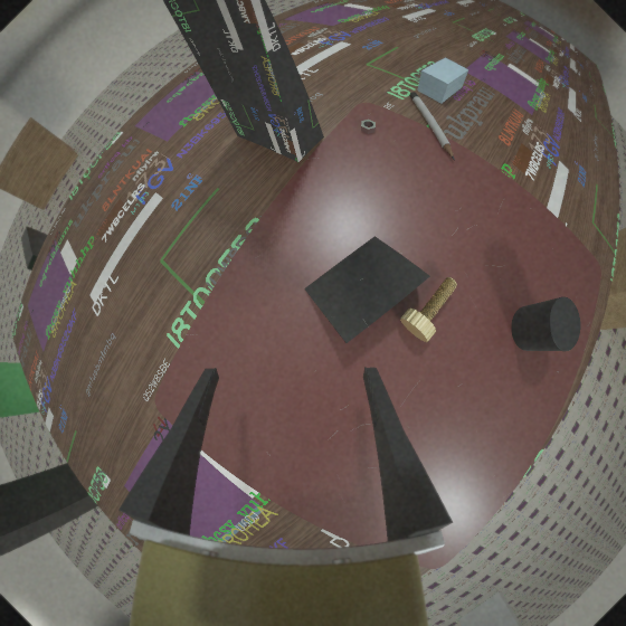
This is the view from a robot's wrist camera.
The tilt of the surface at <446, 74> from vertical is 90°.
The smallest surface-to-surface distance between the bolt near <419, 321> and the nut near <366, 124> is 15 centimetres.
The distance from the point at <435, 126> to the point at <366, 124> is 7 centimetres.
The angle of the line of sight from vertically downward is 9°.
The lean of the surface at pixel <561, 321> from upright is 90°.
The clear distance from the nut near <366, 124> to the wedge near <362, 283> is 11 centimetres.
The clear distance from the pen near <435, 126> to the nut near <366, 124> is 5 centimetres.
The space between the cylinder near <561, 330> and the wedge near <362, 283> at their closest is 9 centimetres.
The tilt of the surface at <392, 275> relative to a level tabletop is 32°.
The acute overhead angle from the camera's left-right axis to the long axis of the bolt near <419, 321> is 47°.
